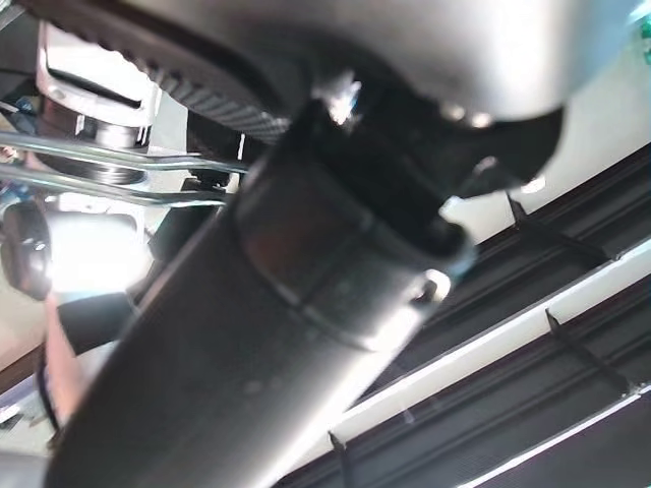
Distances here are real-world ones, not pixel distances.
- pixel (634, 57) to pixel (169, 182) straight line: 1067 millimeters
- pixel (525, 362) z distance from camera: 775 millimeters
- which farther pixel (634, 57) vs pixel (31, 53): Pixel (634, 57)
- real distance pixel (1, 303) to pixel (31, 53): 660 millimeters
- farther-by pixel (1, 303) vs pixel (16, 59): 350 millimeters
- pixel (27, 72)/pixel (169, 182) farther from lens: Pixel (169, 182)
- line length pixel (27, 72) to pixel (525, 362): 1131 millimeters
